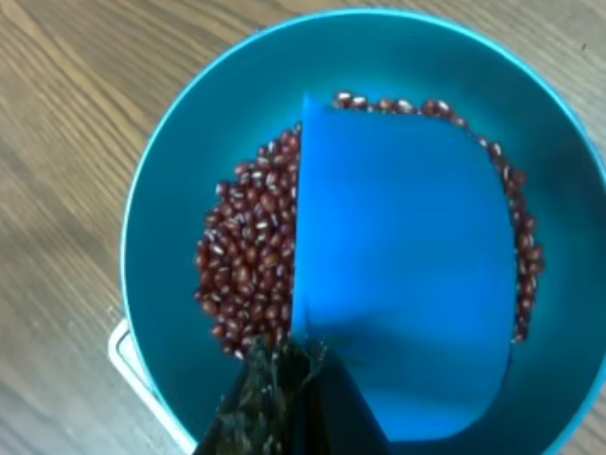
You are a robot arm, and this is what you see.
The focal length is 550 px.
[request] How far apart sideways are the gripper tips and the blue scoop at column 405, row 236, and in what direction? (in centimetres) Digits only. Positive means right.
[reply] 1.9
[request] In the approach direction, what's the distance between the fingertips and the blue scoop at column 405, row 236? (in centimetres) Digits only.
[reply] 2.2
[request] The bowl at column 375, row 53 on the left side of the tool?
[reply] Nope
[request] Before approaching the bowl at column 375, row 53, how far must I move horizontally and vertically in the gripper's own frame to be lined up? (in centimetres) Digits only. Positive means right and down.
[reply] (2.4, -2.5)
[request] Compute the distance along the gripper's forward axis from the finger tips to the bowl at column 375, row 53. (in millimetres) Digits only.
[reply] 137
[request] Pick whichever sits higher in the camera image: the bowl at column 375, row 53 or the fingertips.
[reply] The bowl at column 375, row 53
